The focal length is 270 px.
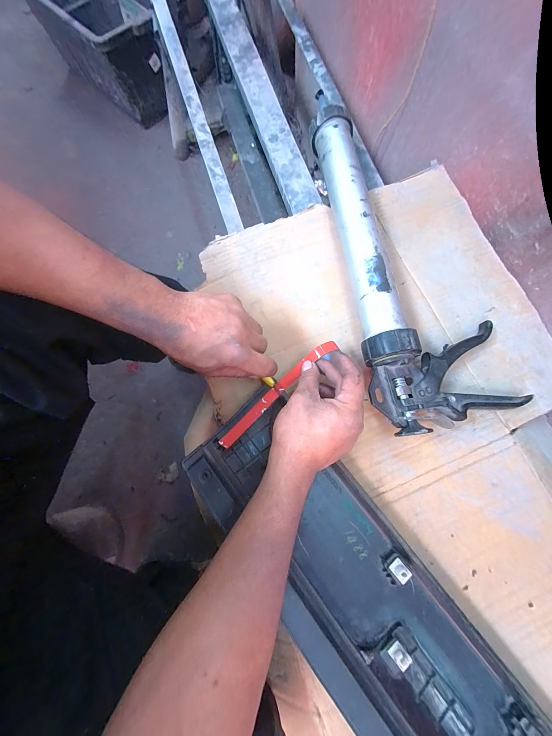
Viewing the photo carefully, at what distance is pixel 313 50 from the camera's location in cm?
52.0

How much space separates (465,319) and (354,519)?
30.4 cm

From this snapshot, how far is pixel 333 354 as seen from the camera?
0.303 metres

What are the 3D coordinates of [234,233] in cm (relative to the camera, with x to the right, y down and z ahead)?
(-6.2, -20.4, 40.8)

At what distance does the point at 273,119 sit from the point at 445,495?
64.0 centimetres

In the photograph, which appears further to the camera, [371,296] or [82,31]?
[82,31]

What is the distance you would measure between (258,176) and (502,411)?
749 mm

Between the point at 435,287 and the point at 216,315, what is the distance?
320 millimetres

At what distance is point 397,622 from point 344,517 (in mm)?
105

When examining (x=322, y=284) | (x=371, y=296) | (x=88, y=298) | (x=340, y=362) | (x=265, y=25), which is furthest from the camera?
(x=265, y=25)

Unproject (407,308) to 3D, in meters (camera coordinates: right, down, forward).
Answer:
(0.183, -0.083, 0.377)

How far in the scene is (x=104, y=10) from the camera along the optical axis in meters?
1.029

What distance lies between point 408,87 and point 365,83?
5.99 inches

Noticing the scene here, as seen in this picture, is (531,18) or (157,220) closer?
(531,18)

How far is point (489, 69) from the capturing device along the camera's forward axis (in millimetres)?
361

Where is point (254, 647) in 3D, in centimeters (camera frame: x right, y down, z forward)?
(-1.4, 18.2, 17.6)

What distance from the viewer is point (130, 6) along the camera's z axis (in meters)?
0.938

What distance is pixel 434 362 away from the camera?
1.068 ft

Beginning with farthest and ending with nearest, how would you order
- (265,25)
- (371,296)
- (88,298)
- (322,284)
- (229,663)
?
(265,25), (322,284), (371,296), (88,298), (229,663)

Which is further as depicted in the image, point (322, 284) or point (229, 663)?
point (322, 284)

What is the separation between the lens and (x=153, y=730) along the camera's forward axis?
150 millimetres

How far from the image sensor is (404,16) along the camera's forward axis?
438 mm

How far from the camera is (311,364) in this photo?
0.314 m
